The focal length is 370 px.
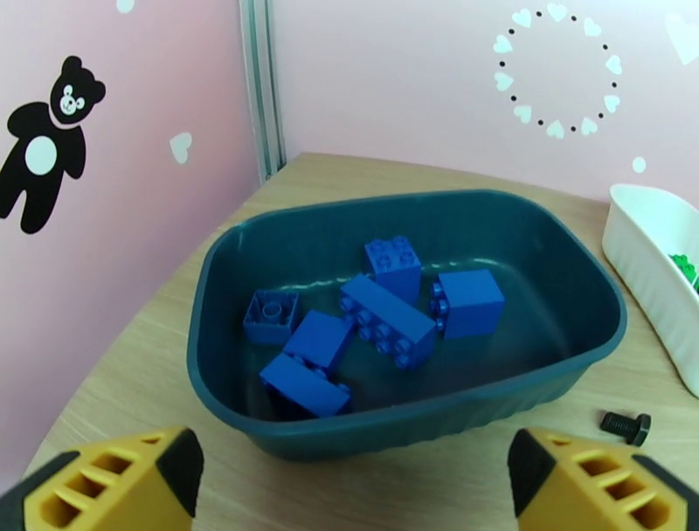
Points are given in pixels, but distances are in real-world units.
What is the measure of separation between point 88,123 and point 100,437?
0.823ft

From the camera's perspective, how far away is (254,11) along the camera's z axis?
1.192 ft

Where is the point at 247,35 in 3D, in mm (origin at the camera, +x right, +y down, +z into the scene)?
(-134, -304, 379)

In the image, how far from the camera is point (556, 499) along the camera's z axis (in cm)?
6.4

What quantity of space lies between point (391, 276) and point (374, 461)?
4.57 inches

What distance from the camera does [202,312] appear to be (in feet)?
0.58

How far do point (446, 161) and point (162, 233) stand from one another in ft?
1.15

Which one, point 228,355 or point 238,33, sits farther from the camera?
point 238,33

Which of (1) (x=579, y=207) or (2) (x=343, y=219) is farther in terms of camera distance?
(1) (x=579, y=207)

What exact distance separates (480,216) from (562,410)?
15.6 cm

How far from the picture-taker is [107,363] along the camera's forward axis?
227 millimetres

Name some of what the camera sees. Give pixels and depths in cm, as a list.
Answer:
- blue legos (389, 319): 21.2 cm
- teal tray (393, 424): 13.3 cm

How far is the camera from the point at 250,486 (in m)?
0.17

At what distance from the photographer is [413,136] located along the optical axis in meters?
0.44

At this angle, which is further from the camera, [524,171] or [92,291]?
[524,171]

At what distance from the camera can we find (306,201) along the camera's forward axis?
39.2cm

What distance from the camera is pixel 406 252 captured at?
242 millimetres

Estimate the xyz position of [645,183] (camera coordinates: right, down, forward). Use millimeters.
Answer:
(386, -117, 347)
